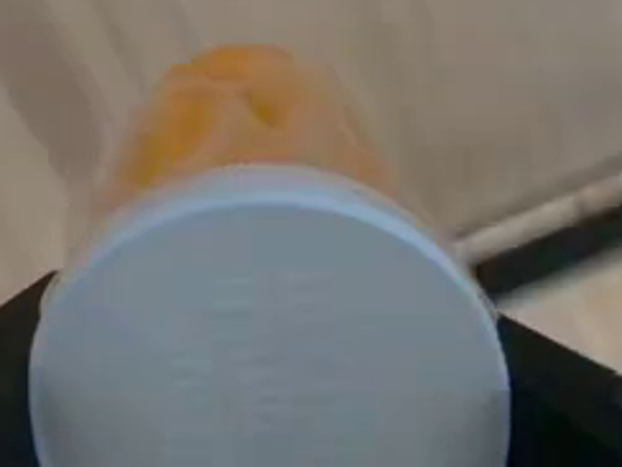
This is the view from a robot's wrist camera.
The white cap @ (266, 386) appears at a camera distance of 7.9 cm.
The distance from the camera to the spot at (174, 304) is 7.6 cm.
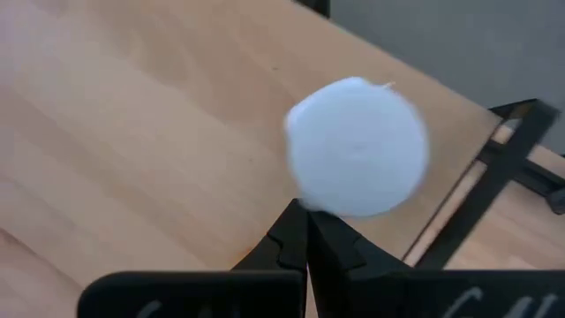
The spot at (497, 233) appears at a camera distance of 29.1 cm.
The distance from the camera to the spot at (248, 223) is 17.7 cm.
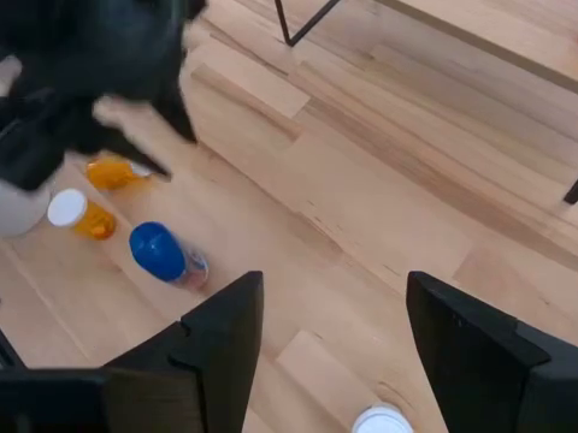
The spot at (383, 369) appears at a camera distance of 37.4 cm.
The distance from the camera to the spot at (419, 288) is 9.6 cm.
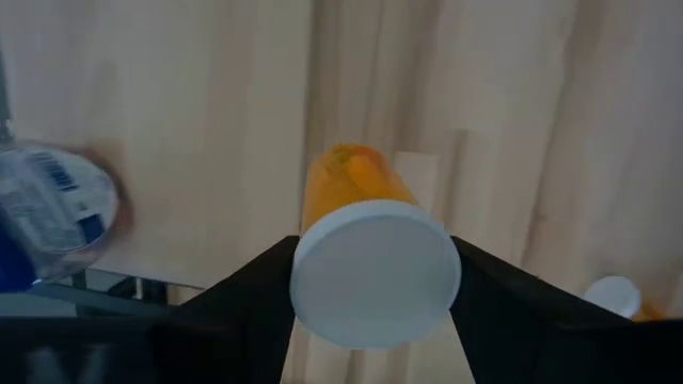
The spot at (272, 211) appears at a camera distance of 20.9 cm.
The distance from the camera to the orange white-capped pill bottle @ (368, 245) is 8.4 cm.
